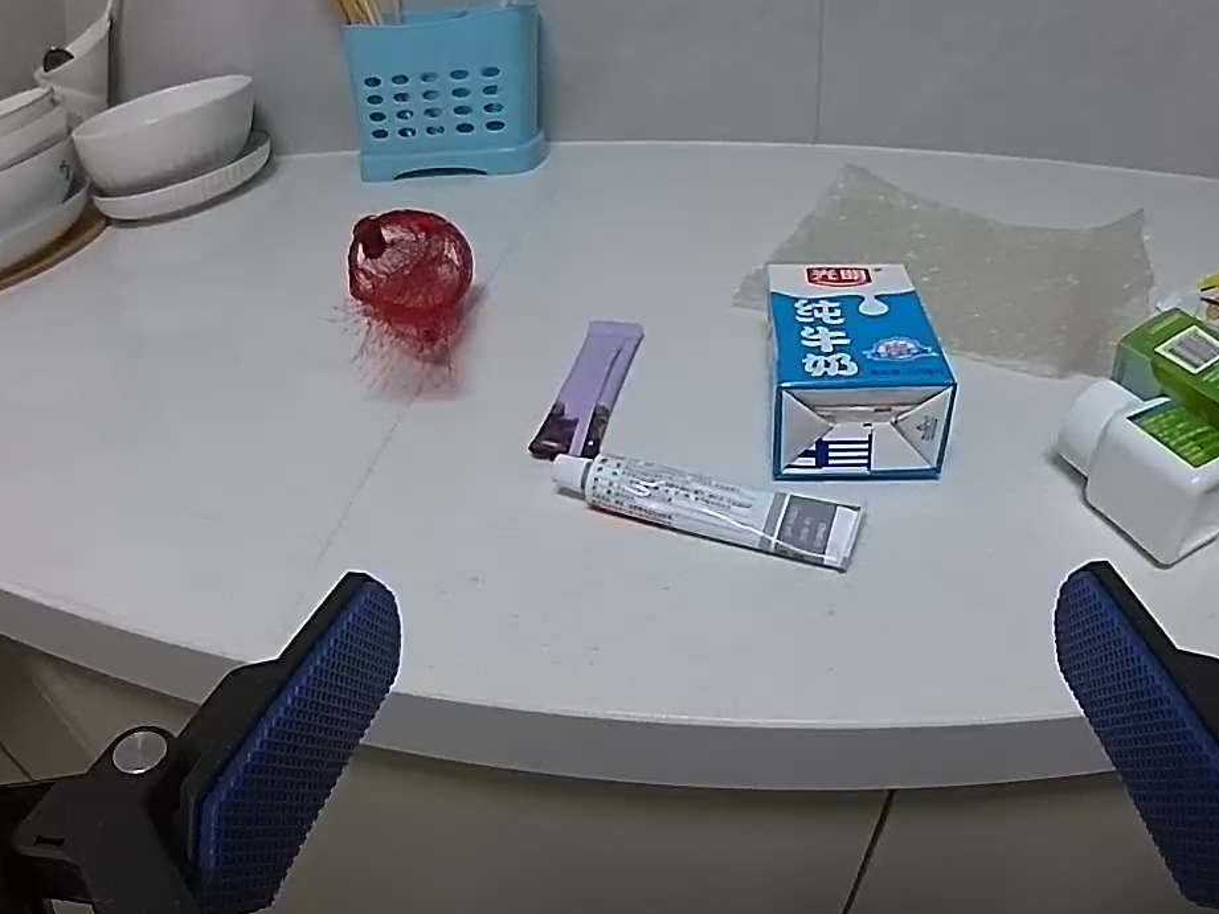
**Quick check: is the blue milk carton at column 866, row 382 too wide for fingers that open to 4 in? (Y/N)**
N

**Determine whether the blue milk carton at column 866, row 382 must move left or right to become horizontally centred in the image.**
left

